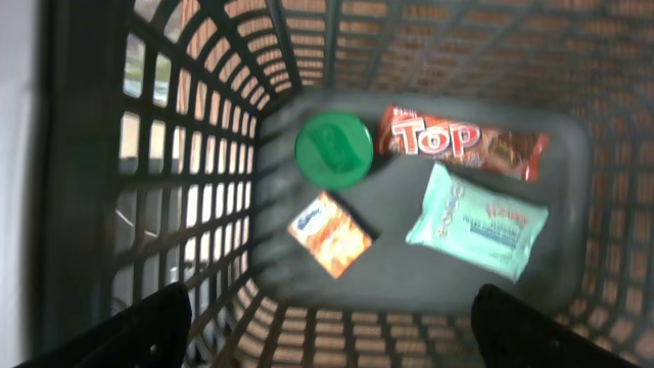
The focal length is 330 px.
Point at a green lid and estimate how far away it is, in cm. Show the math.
Position in the image: (334, 141)
Endpoints: (295, 150), (372, 150)
Size in the image = 372 − 295 = 77 px
Real size ≈ 6.2 cm
Distance from the camera = focal length × real size / size in the image = 330 × 6.2 / 77 = 26.6 cm
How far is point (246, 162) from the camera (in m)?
0.321
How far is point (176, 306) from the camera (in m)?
0.090
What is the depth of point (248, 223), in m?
0.332
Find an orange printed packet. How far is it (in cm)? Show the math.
Position in the image: (325, 230)
Endpoints: (305, 209), (354, 259)
Size in the image = √((354 − 305)² + (259 − 209)²) = 70 px
Real size ≈ 7.0 cm
Distance from the camera = focal length × real size / size in the image = 330 × 7.0 / 70 = 33.0 cm
